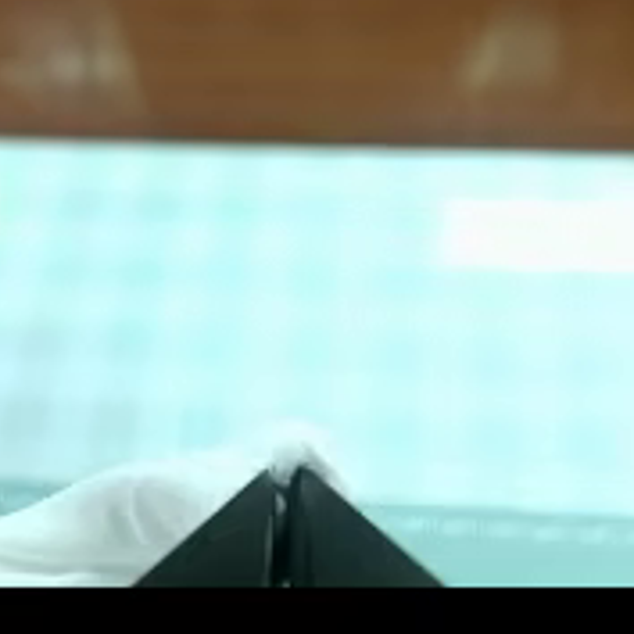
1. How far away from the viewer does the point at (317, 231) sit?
The depth is 0.766 m.
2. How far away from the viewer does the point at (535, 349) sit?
The depth is 0.706 m.
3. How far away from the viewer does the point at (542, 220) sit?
The depth is 0.768 m.
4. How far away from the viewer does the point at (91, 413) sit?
The depth is 0.679 m.
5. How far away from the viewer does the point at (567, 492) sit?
The depth is 0.648 m.
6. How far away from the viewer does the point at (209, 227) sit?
The depth is 0.769 m.
